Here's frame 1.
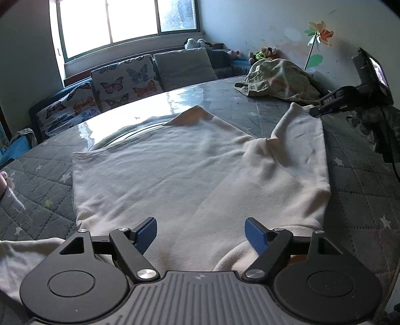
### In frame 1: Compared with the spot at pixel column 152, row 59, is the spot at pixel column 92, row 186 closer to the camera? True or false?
True.

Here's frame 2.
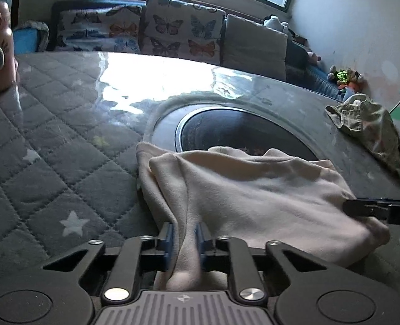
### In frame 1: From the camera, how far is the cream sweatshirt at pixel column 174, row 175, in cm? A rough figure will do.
24 cm.

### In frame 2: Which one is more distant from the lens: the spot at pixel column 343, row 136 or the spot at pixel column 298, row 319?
The spot at pixel column 343, row 136.

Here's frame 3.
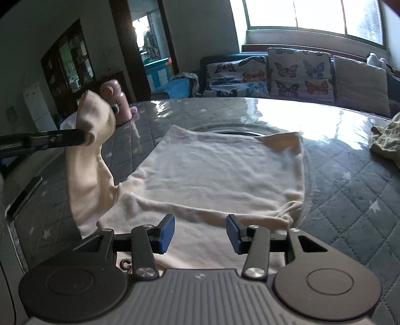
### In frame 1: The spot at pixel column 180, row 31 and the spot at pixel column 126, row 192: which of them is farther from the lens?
The spot at pixel column 180, row 31.

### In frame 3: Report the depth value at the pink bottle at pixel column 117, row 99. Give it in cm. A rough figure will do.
52 cm.

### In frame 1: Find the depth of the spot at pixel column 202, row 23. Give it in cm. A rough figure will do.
220 cm.

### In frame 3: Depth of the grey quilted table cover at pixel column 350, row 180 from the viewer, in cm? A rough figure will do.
22 cm.

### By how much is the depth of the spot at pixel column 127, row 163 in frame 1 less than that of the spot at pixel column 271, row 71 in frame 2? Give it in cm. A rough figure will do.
154 cm.

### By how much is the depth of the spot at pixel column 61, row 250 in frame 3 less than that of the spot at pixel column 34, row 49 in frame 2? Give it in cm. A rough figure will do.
83 cm.

